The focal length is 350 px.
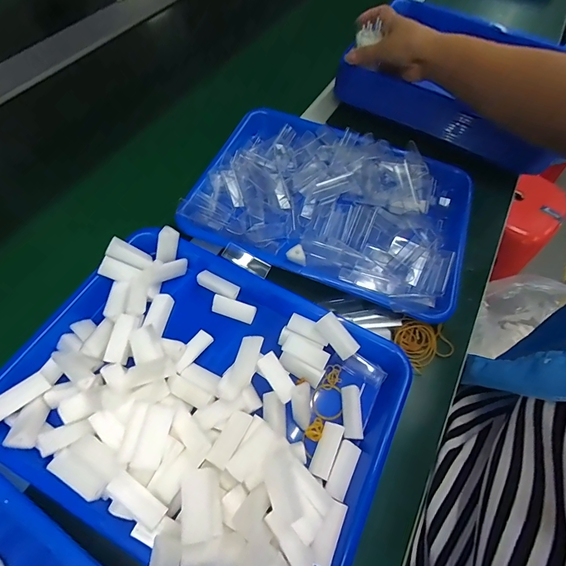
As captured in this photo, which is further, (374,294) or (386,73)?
(386,73)

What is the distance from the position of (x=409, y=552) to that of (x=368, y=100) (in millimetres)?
546

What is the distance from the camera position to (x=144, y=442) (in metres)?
0.265

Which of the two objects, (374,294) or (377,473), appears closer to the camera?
(377,473)

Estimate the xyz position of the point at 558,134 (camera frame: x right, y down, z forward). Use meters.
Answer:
(0.305, -0.165, 0.385)

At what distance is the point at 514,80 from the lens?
40.0 centimetres

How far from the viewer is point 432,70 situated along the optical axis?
43.0 centimetres

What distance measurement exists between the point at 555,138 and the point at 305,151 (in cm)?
28.4

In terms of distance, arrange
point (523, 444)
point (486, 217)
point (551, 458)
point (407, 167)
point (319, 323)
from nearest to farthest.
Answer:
point (551, 458) < point (523, 444) < point (319, 323) < point (407, 167) < point (486, 217)

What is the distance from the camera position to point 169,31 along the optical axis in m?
1.287

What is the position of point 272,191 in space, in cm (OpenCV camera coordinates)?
(-1.3, -11.3, 42.7)

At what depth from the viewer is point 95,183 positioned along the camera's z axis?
57.97 inches

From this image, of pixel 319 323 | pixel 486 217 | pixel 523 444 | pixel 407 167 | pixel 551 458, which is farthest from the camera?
pixel 486 217

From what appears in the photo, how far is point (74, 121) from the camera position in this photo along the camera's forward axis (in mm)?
1338

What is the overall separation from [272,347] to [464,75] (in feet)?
1.281

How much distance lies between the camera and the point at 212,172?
0.428 m

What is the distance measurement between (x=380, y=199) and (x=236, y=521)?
0.371 meters

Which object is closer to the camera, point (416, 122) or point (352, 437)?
point (352, 437)

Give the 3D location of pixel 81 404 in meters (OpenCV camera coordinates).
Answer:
(-0.172, 0.103, 0.296)

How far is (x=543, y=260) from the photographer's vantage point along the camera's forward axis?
1.557 meters

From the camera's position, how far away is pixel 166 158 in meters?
1.442

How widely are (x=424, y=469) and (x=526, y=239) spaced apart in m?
0.777

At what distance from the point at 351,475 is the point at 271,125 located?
1.477 feet
